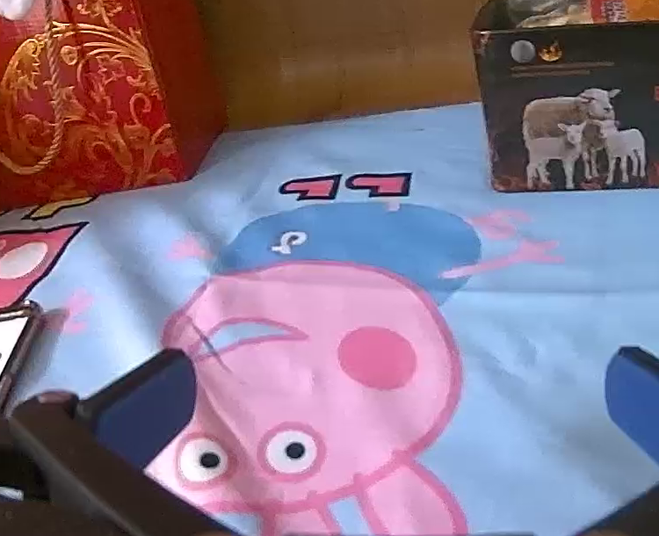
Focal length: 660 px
As far as I can tell, the spot at pixel (620, 337) is 21.9 centimeters from the camera.
Seen from the camera, the spot at pixel (428, 67) lies at a depth of 47.0 centimeters.
Relative to the camera, the spot at pixel (633, 482) sits at a depth of 17.0 centimeters.
As the crow flies, the spot at pixel (633, 482) to the spot at pixel (308, 315) is 14.9 centimeters.
